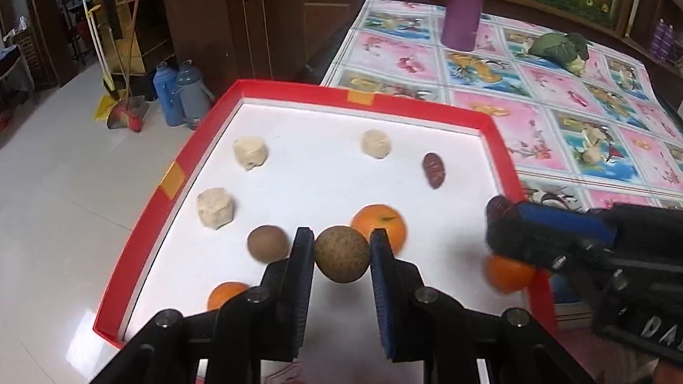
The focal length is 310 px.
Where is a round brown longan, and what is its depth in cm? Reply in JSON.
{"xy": [342, 254], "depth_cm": 11.0}
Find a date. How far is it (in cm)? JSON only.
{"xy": [433, 170], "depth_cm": 23.7}
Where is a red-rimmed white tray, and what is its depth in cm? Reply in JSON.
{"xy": [246, 93], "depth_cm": 30.1}
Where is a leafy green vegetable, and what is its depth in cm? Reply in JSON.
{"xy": [560, 48], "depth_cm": 45.6}
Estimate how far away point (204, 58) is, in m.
1.463
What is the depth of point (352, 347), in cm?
14.6
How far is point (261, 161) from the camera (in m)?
0.242
